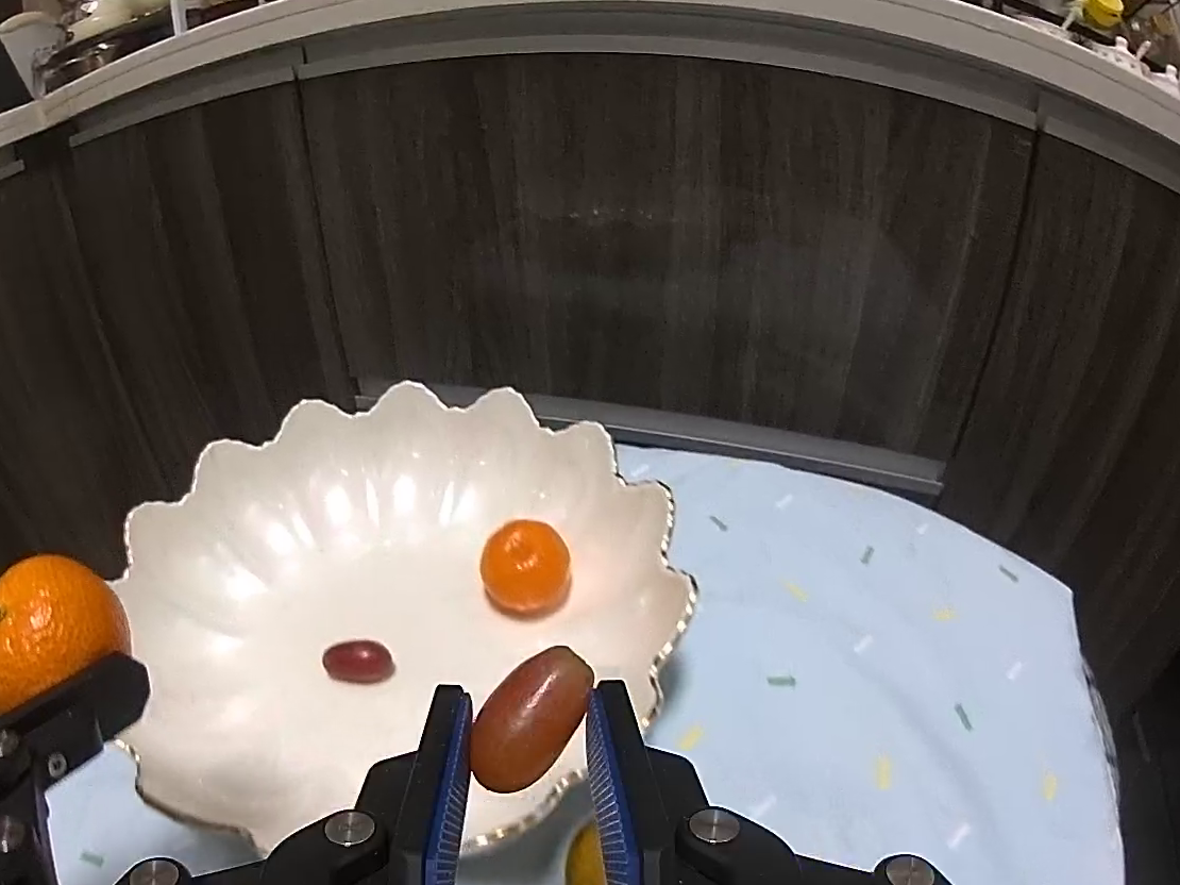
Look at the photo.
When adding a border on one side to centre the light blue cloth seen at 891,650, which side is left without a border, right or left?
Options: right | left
left
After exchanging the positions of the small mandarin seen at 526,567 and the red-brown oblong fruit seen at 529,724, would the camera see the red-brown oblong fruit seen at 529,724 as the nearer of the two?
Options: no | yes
no
